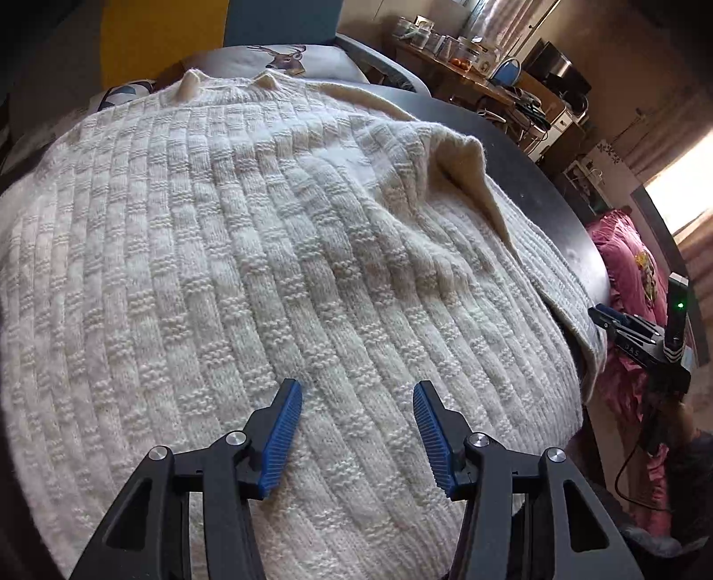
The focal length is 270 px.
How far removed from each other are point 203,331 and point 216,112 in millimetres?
226

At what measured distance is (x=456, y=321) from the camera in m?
0.169

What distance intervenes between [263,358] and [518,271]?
0.730ft

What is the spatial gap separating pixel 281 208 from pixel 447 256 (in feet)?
0.379

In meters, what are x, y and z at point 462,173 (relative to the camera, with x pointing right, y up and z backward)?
(0.104, 0.136, -0.231)

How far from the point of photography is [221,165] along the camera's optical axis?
6.35 inches

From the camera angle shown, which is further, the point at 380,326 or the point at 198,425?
the point at 380,326

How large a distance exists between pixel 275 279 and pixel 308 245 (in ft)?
0.097

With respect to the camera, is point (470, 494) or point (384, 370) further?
point (384, 370)

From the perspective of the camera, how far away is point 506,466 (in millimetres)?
62

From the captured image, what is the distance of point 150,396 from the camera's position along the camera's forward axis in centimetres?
9.3

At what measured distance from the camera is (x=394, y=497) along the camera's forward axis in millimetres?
109

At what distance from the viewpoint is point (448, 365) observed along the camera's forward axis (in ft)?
0.493

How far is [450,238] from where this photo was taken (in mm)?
200

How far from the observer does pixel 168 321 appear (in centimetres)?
11.0

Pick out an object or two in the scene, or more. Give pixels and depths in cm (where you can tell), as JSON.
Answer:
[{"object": "deer-print pillow", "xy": [281, 58]}, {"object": "cream knitted sweater", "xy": [268, 250], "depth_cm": 14.3}]

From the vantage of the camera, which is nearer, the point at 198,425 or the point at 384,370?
the point at 198,425

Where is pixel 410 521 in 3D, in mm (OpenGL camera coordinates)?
(26, -104, -105)
